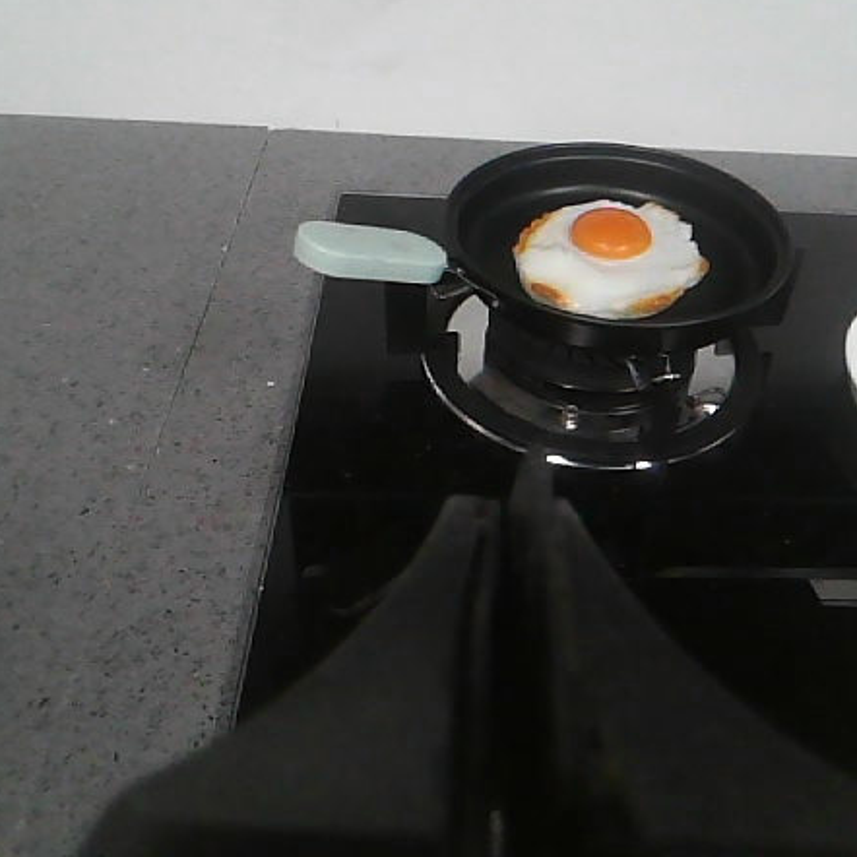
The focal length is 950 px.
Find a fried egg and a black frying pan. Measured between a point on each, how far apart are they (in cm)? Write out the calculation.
Fried egg: pixel (609, 256), depth: about 45.0 cm
Black frying pan: pixel (751, 262), depth: about 44.7 cm
Difference in the image plane: about 6.6 cm
Depth difference = 45.0 - 44.7 = 0.3 cm
Distance = sqrt(difference in the image plane^2 + depth difference^2) = sqrt(6.6^2 + 0.3^2) = 6.6 cm
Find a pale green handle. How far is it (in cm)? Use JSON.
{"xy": [367, 253], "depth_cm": 36.8}
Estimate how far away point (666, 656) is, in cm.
8.1
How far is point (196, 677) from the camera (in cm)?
34.7
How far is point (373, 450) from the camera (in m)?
0.440
